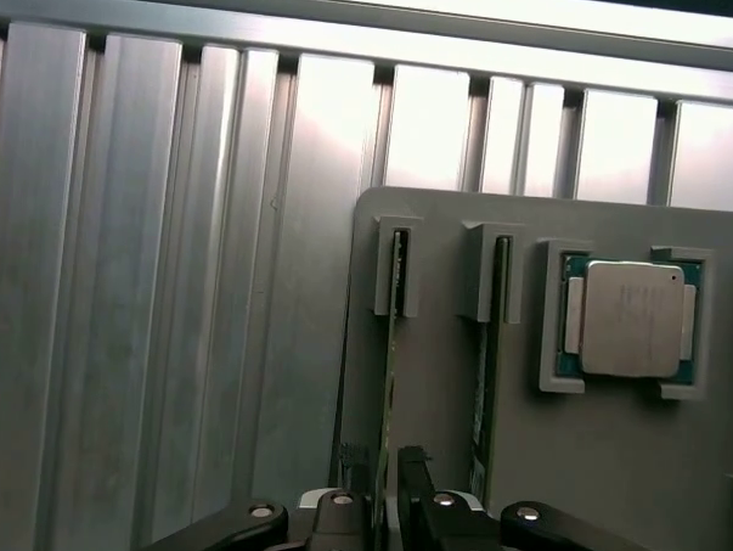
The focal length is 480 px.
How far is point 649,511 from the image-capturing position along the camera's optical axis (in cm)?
19.4

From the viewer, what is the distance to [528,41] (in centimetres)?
20.1

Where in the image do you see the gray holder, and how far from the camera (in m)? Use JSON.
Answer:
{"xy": [440, 410], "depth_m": 0.190}

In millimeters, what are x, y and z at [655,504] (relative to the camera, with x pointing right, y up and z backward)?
(118, -93, -194)

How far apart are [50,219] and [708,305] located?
0.263 metres

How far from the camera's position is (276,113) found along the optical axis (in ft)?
0.651

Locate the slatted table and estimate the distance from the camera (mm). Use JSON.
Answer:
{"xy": [156, 287], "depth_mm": 194}

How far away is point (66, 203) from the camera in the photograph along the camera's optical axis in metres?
0.193

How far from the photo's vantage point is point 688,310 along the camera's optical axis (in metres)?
0.182

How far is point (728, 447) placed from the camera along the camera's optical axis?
0.639 ft

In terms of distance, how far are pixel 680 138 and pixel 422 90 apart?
0.111m

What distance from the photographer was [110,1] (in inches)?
7.64

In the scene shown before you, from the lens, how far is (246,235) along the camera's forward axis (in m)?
0.196

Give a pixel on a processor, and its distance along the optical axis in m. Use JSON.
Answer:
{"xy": [629, 318], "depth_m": 0.179}

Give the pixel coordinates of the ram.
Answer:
[392,347]

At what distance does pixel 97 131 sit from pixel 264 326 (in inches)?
4.16

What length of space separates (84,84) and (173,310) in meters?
0.101

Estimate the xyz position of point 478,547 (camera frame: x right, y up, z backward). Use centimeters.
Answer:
(2.1, -5.1, -8.8)
